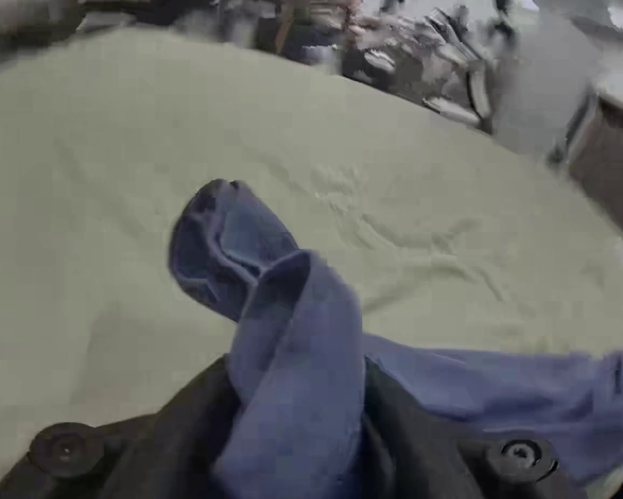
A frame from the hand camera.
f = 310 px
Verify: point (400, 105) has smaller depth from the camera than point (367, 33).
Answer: Yes
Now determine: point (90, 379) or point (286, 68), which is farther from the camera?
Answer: Point (286, 68)
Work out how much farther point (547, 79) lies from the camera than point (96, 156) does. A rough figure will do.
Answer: About 2.00 m
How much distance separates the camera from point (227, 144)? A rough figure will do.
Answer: About 0.37 m
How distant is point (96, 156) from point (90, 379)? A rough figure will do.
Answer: About 0.25 m
